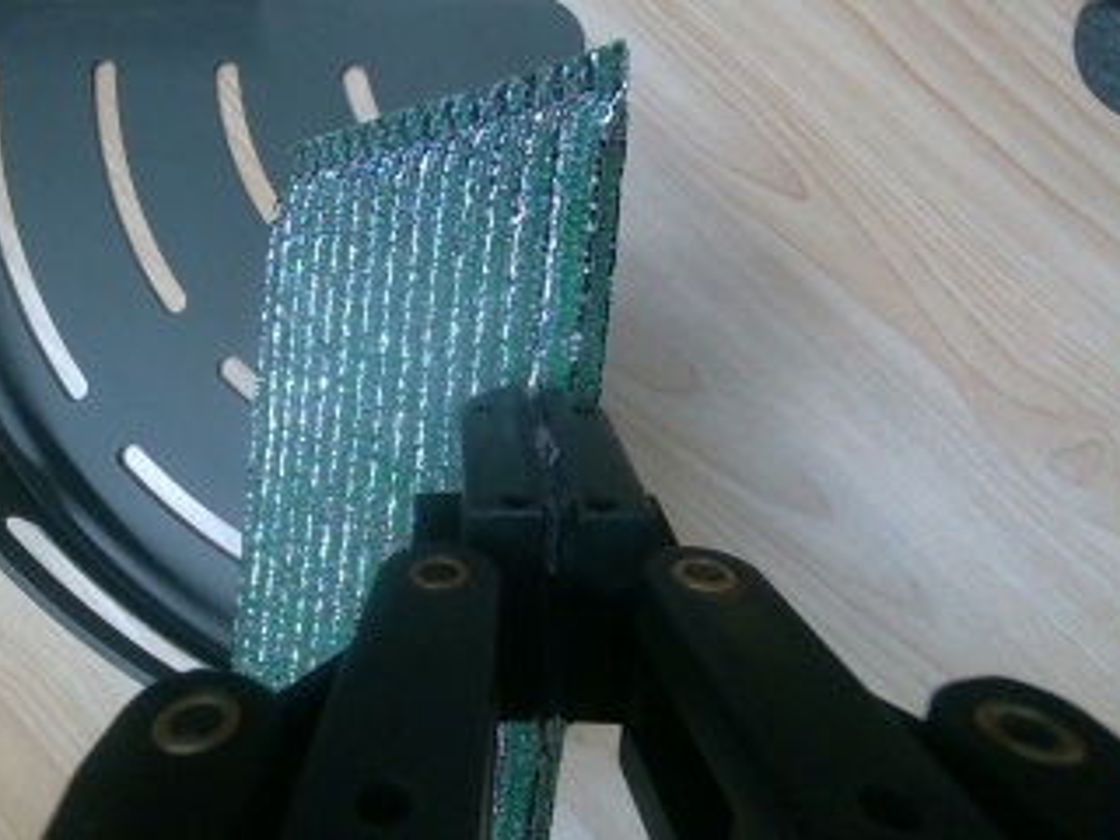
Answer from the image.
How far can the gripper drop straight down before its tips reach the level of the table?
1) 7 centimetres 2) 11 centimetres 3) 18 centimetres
2

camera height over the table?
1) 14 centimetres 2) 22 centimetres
2

